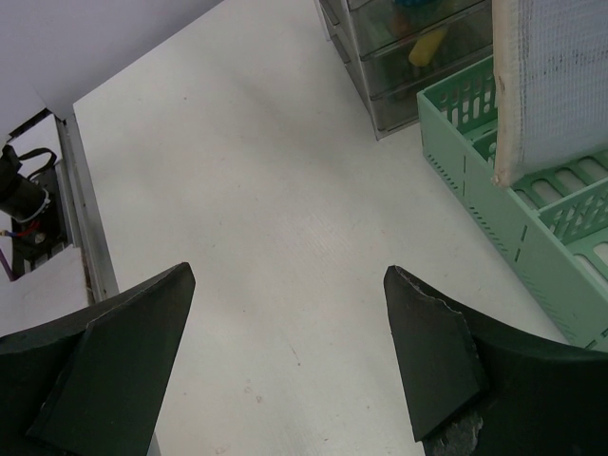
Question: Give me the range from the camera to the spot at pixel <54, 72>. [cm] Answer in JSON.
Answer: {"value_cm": 76.8}

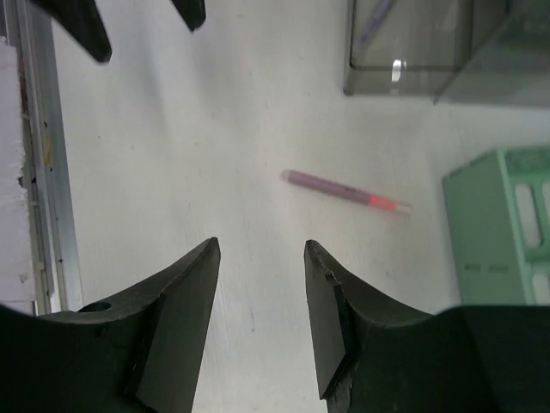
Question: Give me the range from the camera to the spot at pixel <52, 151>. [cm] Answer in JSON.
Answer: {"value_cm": 34.8}

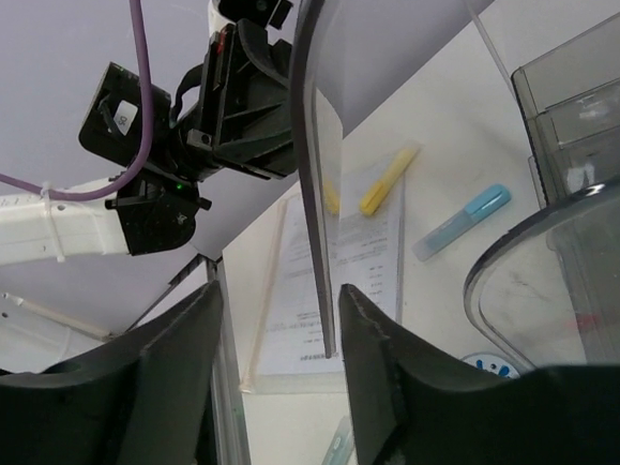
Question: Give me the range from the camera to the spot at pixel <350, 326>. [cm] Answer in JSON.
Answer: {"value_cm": 11.9}

